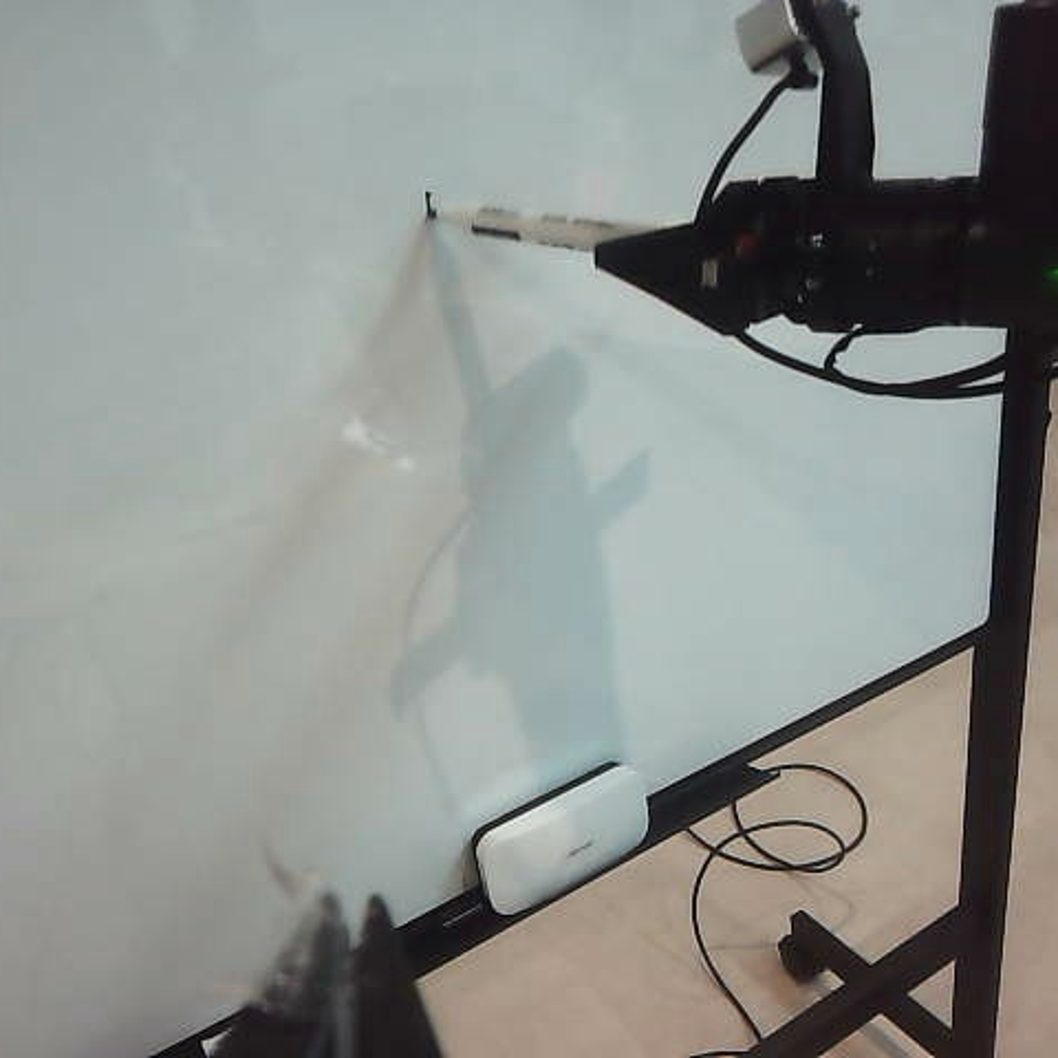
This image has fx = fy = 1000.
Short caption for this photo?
Robot arm writing on a whiteboard
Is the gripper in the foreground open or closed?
Slightly open
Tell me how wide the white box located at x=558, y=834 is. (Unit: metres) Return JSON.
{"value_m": 0.065}
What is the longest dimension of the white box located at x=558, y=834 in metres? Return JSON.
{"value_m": 0.132}
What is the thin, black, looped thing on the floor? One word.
Cable
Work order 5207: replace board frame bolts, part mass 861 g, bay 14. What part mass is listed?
The listed part mass is 861 g.
